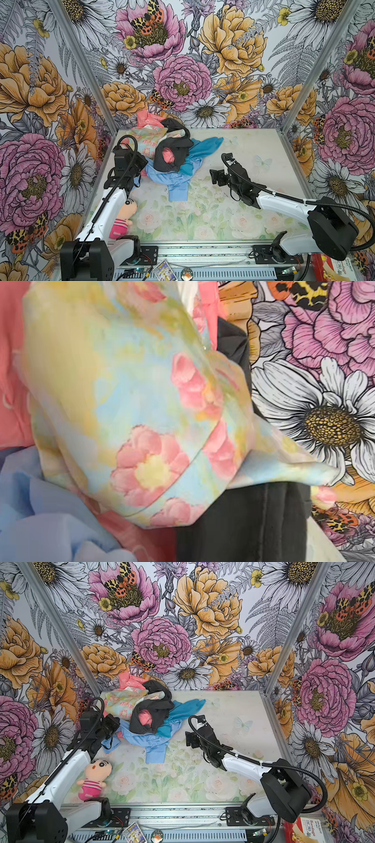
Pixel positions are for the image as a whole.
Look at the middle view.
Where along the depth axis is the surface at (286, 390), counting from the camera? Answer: 52.3cm
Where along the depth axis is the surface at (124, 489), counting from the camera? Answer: 15.3cm
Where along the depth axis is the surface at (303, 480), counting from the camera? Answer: 20.3cm
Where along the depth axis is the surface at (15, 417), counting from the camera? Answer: 19.2cm
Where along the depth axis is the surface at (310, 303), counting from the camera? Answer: 42.9cm
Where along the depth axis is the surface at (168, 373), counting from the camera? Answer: 16.0cm
